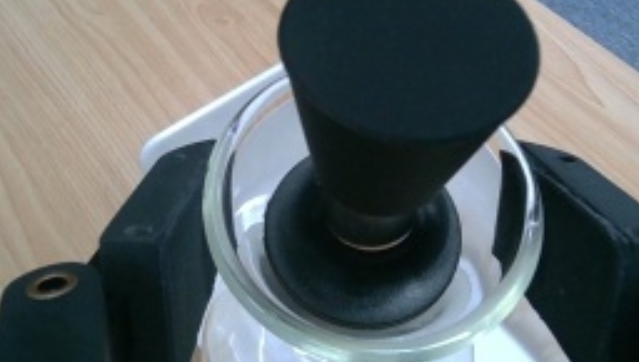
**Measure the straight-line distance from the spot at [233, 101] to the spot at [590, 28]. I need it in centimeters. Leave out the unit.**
127.1

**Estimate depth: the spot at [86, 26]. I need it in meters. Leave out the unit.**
0.361

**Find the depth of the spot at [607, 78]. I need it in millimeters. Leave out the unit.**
369

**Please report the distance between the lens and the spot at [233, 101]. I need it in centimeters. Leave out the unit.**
23.0

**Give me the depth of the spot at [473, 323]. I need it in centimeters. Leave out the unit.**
7.8

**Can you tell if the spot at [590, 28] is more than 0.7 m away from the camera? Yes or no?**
yes

